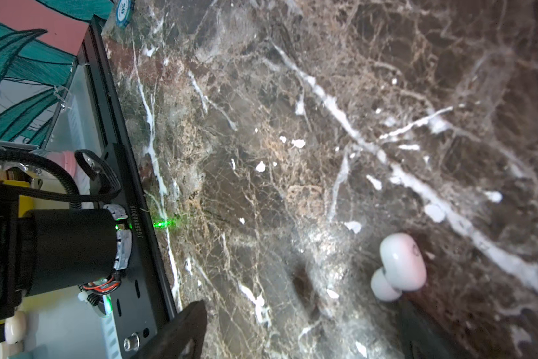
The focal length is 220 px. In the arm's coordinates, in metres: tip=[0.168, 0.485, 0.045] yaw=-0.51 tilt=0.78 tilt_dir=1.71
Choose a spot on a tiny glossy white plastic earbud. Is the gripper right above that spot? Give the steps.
Tiny glossy white plastic earbud: pixel (401, 267)
Where the gripper would land: (323, 294)
Error right in the image ≈ 0.040 m
Error up in the image ≈ 0.019 m
Image right, in the arm's axes = (cos(yaw), sin(yaw)) = (cos(-0.51), sin(-0.51)) = (0.873, -0.488)
Image up, in the arm's axes = (-sin(yaw), cos(yaw)) = (0.488, 0.873)
Move = error right × image right + error up × image up = 0.040 × (0.873, -0.488) + 0.019 × (0.488, 0.873) = (0.044, -0.003) m
Target = tip + move = (0.168, 0.485) + (0.044, -0.003) = (0.212, 0.482) m
Distance to move = √(0.044² + (-0.003)²) = 0.044 m
Lined up (within 0.02 m)? 0.044 ≥ 0.02, so no
